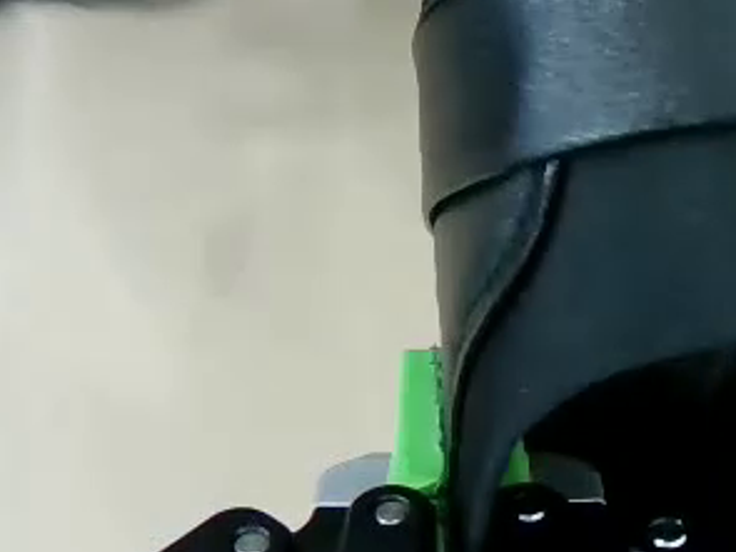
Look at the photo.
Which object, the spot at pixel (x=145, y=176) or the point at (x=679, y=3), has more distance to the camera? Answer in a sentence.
Of the spot at pixel (x=145, y=176) and the point at (x=679, y=3), the more remote from the camera is the spot at pixel (x=145, y=176).

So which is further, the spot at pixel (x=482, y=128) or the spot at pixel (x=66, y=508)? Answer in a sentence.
Comparing the spot at pixel (x=66, y=508) and the spot at pixel (x=482, y=128), the more distant object is the spot at pixel (x=66, y=508).

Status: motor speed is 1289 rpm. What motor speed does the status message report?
The reported motor speed is 1289 rpm.

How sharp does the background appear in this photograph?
The background is blurred and shows little detail.

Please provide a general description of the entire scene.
A large, dark, smooth object with a curved seam fills much of the right side of the view. Black mechanical parts with shiny round fasteners run along the bottom, with a bright green piece partly visible near them. The background is a pale, blurred surface.

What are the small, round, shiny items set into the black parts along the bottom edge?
Metal fasteners or pins

